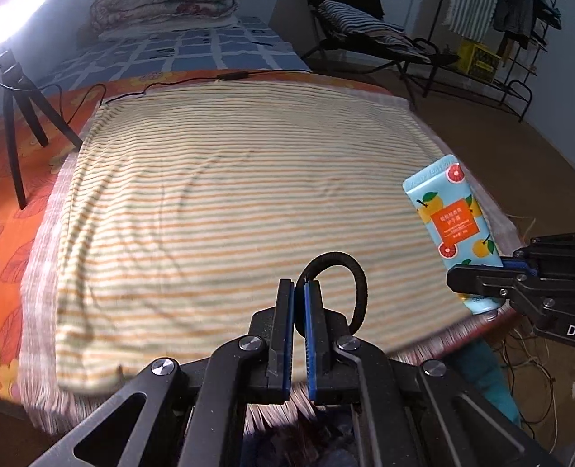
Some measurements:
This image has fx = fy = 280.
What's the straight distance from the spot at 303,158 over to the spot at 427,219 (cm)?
21.2 cm.
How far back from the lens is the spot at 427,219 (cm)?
15.8 cm.
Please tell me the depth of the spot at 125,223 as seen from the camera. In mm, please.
243 mm.
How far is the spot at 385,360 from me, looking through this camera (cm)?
7.1 cm.
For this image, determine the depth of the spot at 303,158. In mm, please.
340 mm.
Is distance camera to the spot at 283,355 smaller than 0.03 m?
No.
